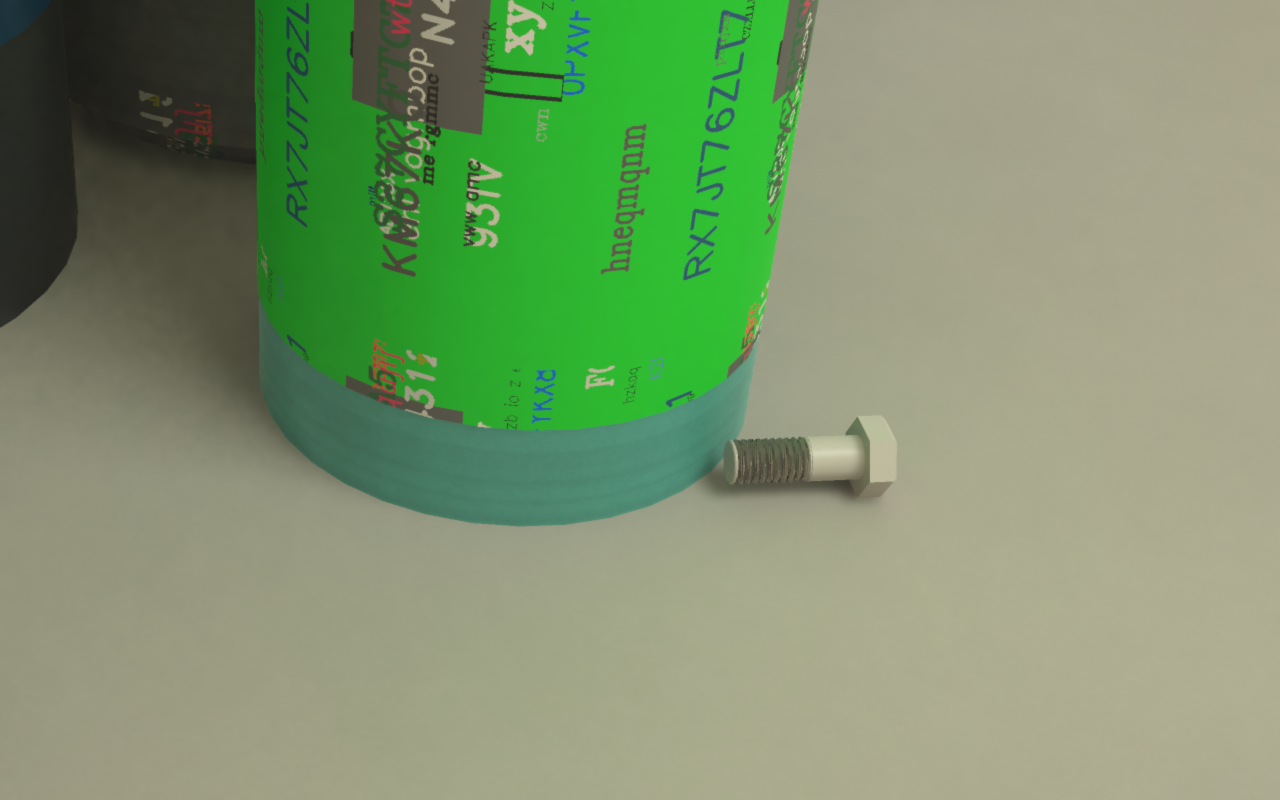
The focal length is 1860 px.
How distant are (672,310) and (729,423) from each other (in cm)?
2.9

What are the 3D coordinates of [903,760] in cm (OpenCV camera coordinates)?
(2.9, 4.0, 20.7)

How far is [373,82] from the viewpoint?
203 millimetres

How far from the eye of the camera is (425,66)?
19.9cm

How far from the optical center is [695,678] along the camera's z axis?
0.214 m

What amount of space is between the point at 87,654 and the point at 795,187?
153 millimetres

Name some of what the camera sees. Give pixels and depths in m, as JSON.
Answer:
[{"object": "bolt", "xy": [819, 458], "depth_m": 0.241}]

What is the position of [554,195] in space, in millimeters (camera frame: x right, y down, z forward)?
(-9, -23, 206)

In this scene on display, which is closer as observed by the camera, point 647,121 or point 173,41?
point 647,121

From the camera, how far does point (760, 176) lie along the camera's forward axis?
0.726 feet

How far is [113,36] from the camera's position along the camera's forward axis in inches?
11.27

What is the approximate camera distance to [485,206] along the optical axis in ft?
0.678

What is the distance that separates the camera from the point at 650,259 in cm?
21.5

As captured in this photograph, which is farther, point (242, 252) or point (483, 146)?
point (242, 252)

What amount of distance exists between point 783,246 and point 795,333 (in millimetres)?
25

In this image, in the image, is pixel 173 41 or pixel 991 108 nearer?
pixel 173 41

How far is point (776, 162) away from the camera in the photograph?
225 millimetres

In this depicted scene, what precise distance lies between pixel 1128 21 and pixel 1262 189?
0.234ft
